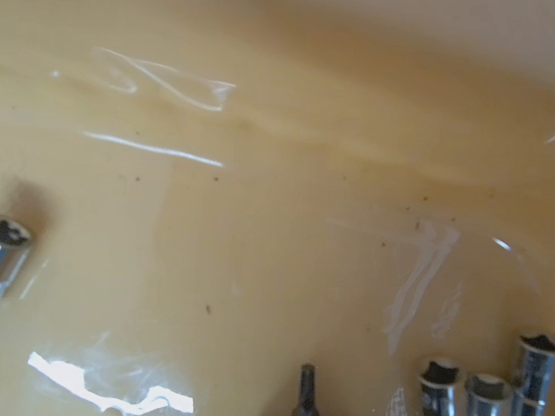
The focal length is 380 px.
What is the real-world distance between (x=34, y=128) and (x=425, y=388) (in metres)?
0.11

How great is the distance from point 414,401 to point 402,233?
4.3 centimetres

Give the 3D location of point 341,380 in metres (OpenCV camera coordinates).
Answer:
(0.017, 0.043, 0.100)

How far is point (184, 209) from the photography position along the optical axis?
93 millimetres

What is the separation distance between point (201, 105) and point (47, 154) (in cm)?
3.9

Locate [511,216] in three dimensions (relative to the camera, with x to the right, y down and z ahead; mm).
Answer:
(59, 2, 97)

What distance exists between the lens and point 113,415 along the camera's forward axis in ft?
0.33

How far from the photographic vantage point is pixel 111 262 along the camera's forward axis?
93 millimetres

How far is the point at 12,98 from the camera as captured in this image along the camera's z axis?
0.09m

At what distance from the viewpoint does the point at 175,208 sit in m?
0.09

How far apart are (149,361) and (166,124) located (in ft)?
0.19

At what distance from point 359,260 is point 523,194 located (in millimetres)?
44

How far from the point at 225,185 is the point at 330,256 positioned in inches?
1.23

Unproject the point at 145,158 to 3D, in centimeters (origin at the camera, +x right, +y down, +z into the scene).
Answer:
(-3.2, -1.1, 9.0)

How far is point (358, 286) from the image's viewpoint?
9.8 cm

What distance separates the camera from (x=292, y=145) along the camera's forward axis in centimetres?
9.3

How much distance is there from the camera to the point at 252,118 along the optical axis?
92 mm

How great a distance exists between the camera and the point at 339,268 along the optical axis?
9.7cm
